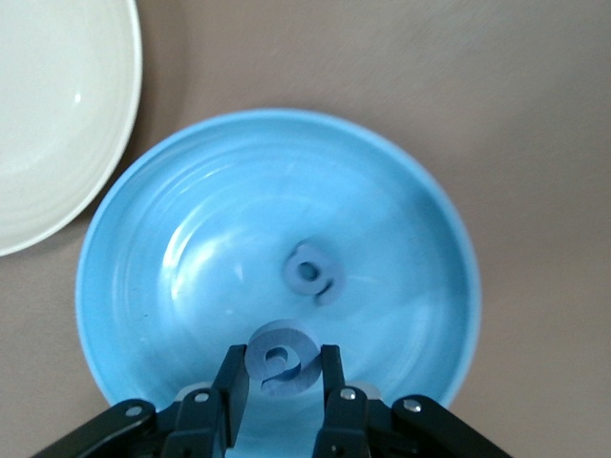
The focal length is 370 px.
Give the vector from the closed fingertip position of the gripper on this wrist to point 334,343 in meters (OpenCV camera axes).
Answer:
(0.026, 0.004, 0.045)

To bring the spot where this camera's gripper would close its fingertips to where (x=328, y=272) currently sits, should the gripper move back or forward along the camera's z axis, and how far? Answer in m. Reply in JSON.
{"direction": "forward", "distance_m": 0.030}

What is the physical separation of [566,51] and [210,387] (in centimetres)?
22.6

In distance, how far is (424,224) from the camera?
187 millimetres

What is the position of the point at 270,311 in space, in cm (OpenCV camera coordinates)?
(-2.1, 4.5, 20.7)

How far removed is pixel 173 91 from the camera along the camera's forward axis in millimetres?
191

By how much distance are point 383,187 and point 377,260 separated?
0.04 m

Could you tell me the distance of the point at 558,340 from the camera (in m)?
0.21

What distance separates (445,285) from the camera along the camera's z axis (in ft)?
0.62

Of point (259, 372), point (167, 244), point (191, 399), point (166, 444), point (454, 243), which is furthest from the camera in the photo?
point (167, 244)

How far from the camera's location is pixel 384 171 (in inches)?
7.12

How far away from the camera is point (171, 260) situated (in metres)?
0.20

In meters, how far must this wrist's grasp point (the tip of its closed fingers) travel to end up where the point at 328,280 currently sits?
0.05

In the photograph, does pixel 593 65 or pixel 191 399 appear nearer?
pixel 191 399

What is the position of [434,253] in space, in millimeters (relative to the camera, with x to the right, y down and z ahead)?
(65, 12, 190)

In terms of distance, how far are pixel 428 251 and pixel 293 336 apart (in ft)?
0.29

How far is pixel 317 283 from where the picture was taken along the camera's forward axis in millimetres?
194

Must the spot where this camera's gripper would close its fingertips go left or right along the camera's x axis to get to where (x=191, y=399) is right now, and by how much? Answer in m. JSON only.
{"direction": "left", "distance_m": 0.026}

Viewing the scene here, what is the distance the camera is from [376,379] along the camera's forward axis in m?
0.21

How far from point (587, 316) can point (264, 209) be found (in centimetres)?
19.5

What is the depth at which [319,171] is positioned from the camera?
190mm

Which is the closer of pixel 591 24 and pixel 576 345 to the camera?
pixel 591 24

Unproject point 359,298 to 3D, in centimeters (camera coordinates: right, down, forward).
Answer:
(2.9, 3.7, 20.4)

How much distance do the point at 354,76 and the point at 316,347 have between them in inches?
5.27

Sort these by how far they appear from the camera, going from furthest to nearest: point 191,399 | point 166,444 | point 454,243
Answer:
1. point 454,243
2. point 191,399
3. point 166,444

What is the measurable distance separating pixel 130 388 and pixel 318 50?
0.681ft

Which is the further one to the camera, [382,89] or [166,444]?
[382,89]
